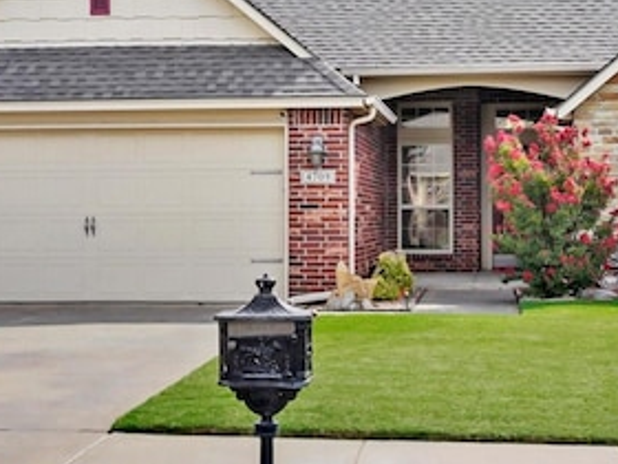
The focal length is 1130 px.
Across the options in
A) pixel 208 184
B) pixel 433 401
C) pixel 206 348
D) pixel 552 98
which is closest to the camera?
pixel 433 401

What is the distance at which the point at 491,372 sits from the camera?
31.3 feet

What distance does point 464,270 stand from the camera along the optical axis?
20180 millimetres

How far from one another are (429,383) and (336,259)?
630cm

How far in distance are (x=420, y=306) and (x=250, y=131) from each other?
333cm

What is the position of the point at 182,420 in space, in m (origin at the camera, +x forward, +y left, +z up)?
(7.80, 0.86, -1.29)

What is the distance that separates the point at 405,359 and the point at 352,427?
2.81 meters

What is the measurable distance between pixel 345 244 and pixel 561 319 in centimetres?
344

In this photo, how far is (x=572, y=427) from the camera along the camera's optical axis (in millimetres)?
7426

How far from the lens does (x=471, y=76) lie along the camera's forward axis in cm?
1754

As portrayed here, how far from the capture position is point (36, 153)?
15950 mm

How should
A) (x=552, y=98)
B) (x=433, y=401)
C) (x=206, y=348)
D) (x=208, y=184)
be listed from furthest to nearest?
(x=552, y=98) > (x=208, y=184) > (x=206, y=348) > (x=433, y=401)

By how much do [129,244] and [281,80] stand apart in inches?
123

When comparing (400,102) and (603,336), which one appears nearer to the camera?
(603,336)

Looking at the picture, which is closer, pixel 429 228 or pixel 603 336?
pixel 603 336

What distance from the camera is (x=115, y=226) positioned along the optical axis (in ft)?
52.0

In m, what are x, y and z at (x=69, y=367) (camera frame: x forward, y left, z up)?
(10.39, 2.17, -1.23)

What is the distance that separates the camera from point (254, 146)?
1557 centimetres

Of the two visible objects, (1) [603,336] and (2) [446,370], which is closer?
(2) [446,370]

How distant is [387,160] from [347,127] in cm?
436

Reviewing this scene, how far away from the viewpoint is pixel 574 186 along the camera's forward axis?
49.9 feet

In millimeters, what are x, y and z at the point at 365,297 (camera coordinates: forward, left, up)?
(14664, -733, -842)

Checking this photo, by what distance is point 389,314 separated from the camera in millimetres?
13820
